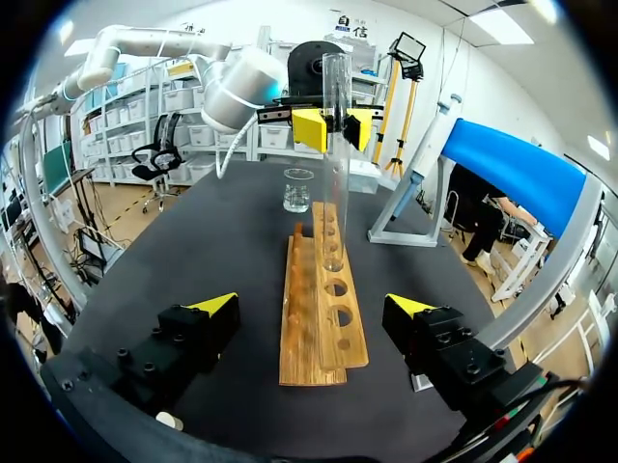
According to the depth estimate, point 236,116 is 31cm from the camera.
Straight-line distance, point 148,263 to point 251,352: 23cm.
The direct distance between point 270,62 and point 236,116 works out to 12cm.
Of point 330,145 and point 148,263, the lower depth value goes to point 330,145.
